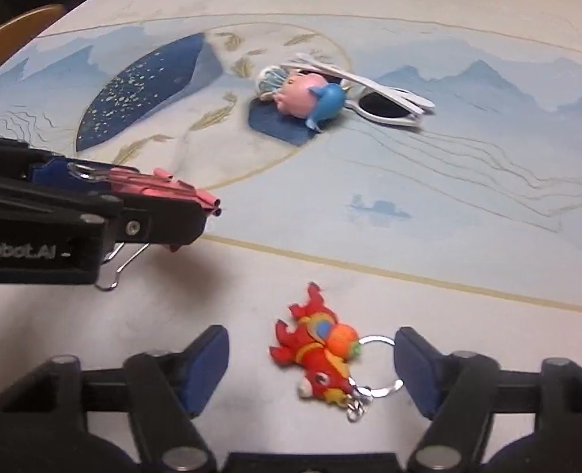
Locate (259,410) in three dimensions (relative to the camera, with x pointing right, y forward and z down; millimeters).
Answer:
(-15, 184, 79)

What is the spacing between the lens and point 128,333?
0.714 feet

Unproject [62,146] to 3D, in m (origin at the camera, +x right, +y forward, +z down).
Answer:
(-0.203, 0.337, -0.079)

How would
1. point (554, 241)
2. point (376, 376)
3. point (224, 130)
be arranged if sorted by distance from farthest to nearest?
point (224, 130) > point (554, 241) > point (376, 376)

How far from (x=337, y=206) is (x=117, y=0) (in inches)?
22.07

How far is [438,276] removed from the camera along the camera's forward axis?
0.693ft

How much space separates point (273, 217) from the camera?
251 mm

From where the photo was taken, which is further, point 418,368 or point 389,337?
point 389,337

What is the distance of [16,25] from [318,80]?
64.7cm

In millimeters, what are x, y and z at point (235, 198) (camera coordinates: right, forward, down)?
(-34, 265, -24)

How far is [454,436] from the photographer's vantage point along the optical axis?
62 millimetres

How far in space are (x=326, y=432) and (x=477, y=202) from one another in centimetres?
15.4

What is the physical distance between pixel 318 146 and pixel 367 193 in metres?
0.053

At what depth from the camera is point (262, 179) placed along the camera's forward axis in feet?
0.889

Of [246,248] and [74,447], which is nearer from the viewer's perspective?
[74,447]

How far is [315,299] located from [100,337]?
0.399ft

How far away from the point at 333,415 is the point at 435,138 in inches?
7.43

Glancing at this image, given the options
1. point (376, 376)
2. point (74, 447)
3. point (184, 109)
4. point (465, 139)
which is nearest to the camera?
point (74, 447)

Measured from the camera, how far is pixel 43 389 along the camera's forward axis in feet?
0.251

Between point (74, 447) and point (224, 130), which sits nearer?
point (74, 447)

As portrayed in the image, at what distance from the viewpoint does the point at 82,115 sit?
1.187ft

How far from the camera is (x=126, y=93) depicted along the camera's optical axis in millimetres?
371

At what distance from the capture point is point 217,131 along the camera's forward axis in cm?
30.8
